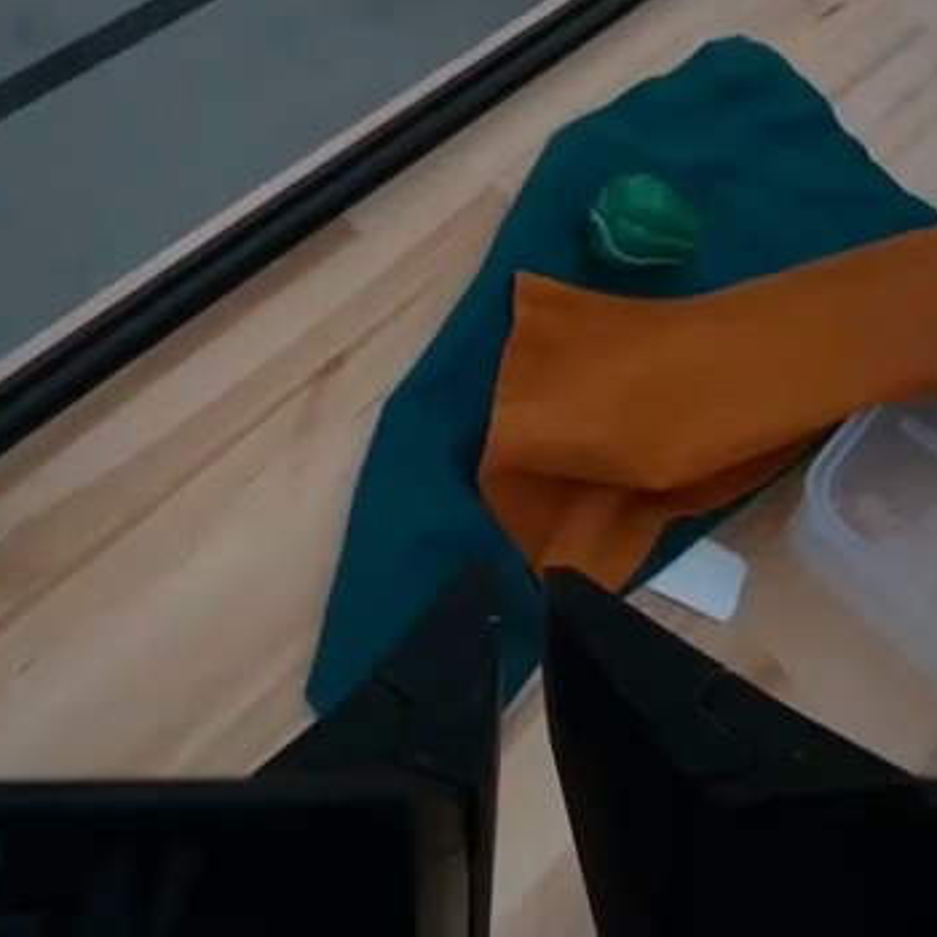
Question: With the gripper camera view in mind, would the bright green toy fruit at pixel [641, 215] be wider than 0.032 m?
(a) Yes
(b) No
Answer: (a) Yes

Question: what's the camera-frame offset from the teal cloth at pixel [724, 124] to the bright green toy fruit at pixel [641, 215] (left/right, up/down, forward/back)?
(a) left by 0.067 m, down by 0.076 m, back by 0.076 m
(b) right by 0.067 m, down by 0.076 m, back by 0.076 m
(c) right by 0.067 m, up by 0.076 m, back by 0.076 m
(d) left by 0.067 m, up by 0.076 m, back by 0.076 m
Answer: (a) left by 0.067 m, down by 0.076 m, back by 0.076 m

